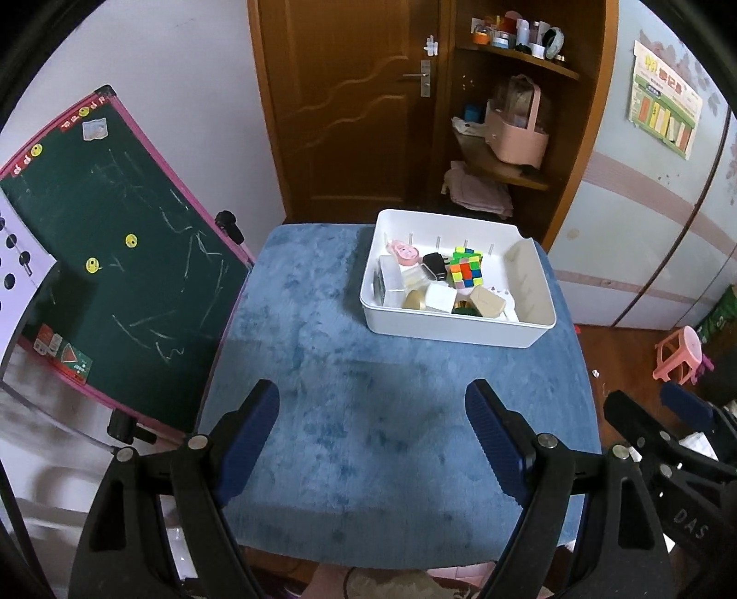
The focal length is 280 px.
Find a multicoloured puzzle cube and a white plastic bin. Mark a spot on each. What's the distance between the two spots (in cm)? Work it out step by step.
Multicoloured puzzle cube: at (464, 265), depth: about 47.5 cm
White plastic bin: at (510, 265), depth: about 54.7 cm
Difference in the image plane: about 13.5 cm
Depth difference = 54.7 - 47.5 = 7.2 cm
Straight-line distance = sqrt(difference in the image plane^2 + depth difference^2) = sqrt(13.5^2 + 7.2^2) = 15.3 cm
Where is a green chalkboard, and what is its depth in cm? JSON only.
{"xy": [149, 317], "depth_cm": 43.4}
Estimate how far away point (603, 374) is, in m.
1.033
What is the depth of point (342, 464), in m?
0.341
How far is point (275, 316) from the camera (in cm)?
48.9
